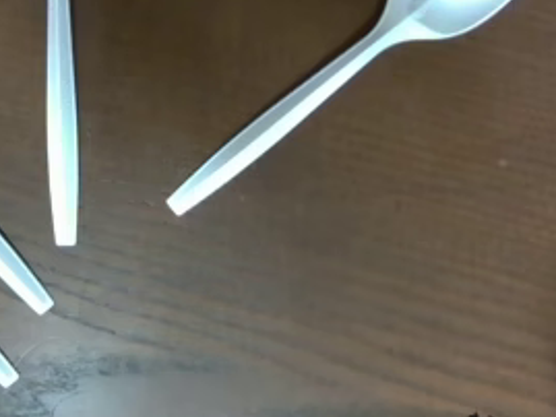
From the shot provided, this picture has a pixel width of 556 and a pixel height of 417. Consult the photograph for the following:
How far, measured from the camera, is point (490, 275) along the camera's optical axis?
0.279 m

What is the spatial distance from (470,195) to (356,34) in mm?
75

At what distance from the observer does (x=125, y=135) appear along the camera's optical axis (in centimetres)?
25.2

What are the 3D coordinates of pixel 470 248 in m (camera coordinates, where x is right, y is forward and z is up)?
(0.071, 0.277, -0.016)

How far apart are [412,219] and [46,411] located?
16.2 cm

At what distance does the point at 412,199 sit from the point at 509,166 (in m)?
0.038

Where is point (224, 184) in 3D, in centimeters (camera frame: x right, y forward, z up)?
(-2.1, 25.9, 0.9)

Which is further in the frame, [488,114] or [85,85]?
[488,114]

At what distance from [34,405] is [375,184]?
6.27 inches

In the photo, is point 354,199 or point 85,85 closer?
point 85,85

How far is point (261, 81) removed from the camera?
0.259m

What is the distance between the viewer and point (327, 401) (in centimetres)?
27.3

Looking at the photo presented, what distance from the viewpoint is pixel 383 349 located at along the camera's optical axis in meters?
0.275

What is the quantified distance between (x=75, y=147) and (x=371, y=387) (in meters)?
0.148

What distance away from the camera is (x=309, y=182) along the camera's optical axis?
265mm

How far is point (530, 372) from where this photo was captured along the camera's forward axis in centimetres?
28.5

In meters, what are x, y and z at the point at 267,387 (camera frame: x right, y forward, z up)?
(-0.005, 0.269, -0.070)

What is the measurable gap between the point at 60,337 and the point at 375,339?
123 mm

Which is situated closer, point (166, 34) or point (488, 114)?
point (166, 34)

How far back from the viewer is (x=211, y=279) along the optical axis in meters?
0.261

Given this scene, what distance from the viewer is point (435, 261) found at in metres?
0.275
